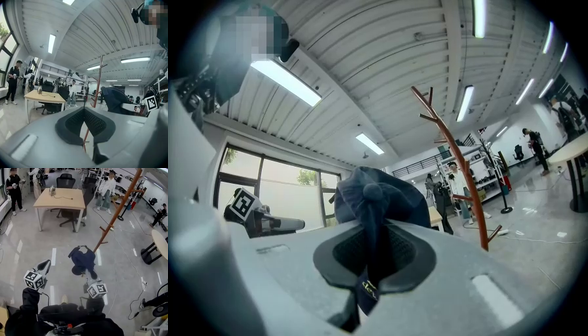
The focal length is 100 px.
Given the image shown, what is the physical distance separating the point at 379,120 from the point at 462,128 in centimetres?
344.2

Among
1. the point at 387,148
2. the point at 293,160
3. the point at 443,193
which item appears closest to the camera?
the point at 443,193

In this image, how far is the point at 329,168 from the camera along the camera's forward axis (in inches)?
123.69

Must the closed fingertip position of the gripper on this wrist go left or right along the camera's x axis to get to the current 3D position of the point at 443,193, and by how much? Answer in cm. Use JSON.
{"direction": "right", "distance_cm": 86.8}

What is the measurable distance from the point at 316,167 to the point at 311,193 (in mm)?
832

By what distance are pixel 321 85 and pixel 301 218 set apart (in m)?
3.024

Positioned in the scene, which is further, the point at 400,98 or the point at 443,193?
the point at 400,98

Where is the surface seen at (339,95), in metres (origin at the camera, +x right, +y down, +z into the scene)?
(-0.614, -1.124, 1.222)

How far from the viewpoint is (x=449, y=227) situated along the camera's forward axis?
3.731ft

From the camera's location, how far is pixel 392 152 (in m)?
3.460

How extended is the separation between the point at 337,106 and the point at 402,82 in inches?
48.89

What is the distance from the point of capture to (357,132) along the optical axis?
234.2 centimetres

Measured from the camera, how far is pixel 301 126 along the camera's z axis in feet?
5.438

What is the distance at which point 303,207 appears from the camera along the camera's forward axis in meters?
2.233

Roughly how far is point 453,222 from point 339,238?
331.1cm

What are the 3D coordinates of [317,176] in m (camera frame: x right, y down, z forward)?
(-2.048, 0.216, 2.898)

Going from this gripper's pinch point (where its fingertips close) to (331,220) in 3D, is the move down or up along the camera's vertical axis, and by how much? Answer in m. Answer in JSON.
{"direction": "down", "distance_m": 1.572}

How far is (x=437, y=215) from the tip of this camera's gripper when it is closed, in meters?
1.435

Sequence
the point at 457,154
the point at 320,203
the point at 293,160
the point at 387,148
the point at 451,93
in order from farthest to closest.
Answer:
the point at 387,148, the point at 320,203, the point at 293,160, the point at 451,93, the point at 457,154

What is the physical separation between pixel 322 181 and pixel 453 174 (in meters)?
3.814

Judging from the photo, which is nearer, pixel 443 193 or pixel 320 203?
pixel 443 193

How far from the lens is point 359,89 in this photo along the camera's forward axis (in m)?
1.374

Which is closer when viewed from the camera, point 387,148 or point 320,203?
point 320,203

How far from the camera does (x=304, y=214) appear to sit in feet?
7.190

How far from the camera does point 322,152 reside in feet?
8.767

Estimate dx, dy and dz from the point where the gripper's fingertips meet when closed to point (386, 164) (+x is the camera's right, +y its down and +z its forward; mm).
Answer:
(271, -288, 4411)

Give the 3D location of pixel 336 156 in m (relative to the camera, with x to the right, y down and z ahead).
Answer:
(-1.469, -0.434, 3.125)
